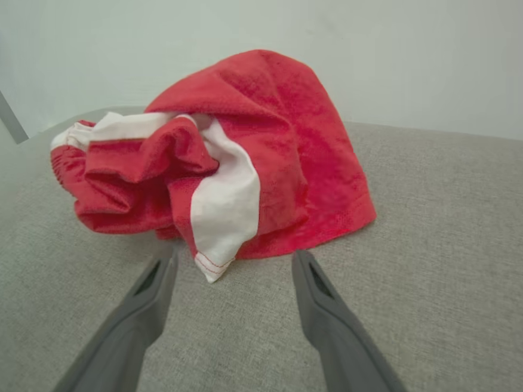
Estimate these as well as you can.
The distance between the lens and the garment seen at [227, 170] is 16.3 centimeters.
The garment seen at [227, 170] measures 11.6 centimeters across.
